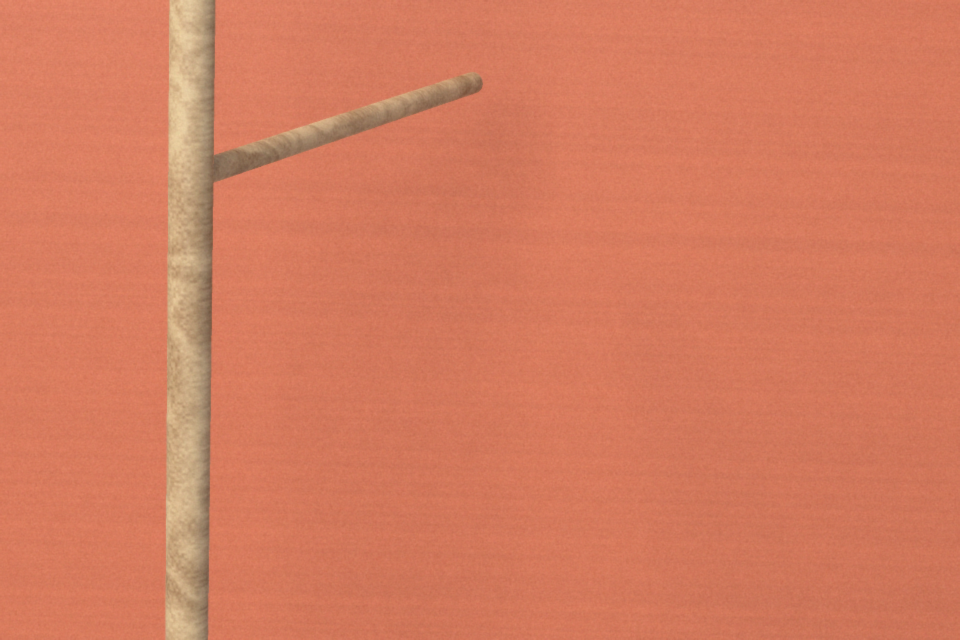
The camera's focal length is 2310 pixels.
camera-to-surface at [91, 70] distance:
0.794 metres
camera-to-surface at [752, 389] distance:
0.832 metres
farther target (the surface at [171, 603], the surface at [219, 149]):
the surface at [219, 149]
